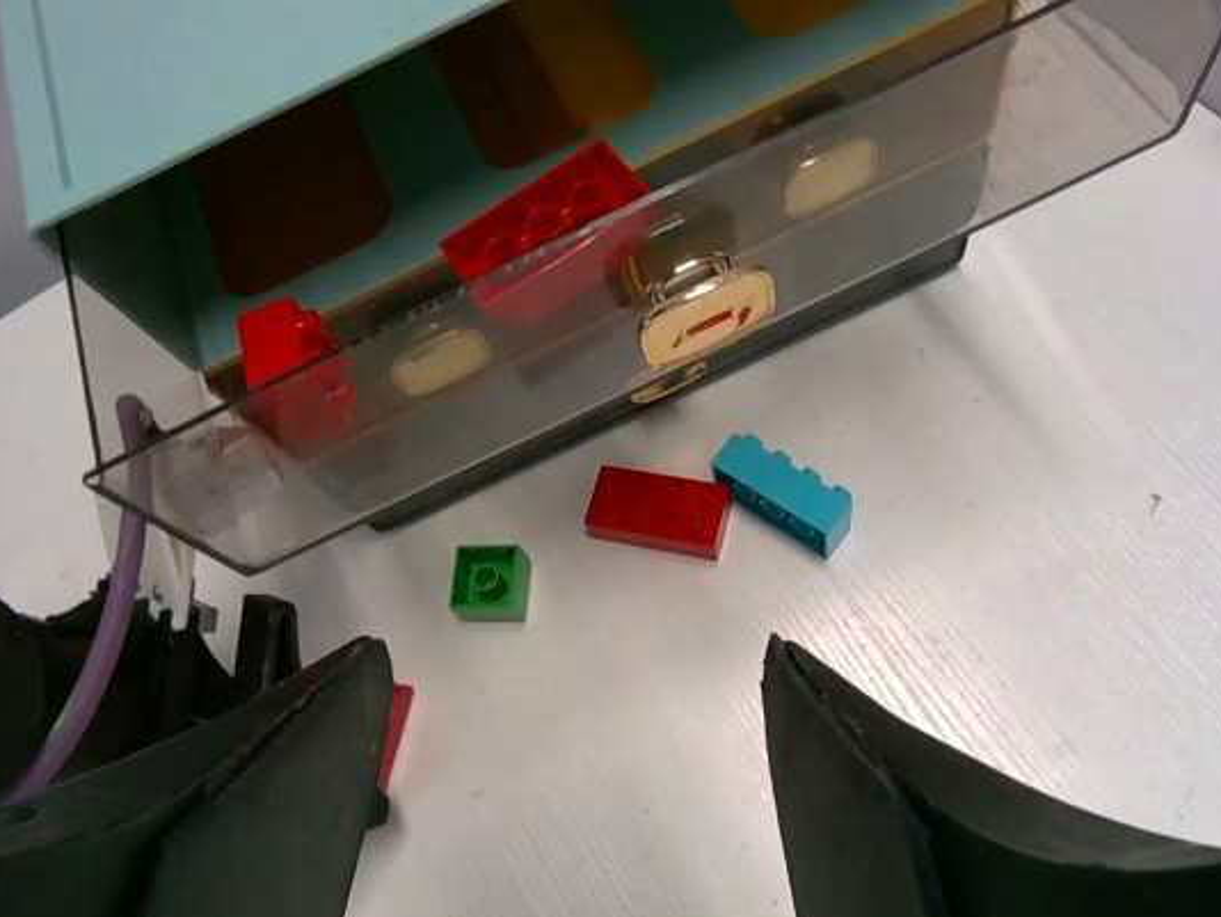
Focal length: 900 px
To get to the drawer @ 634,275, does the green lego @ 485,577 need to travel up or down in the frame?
Up
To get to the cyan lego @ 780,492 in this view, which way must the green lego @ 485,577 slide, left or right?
Right
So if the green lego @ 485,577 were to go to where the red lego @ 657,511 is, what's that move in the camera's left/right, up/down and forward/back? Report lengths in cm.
8.2 centimeters to the right, 3.1 centimeters up and 0.9 centimeters back
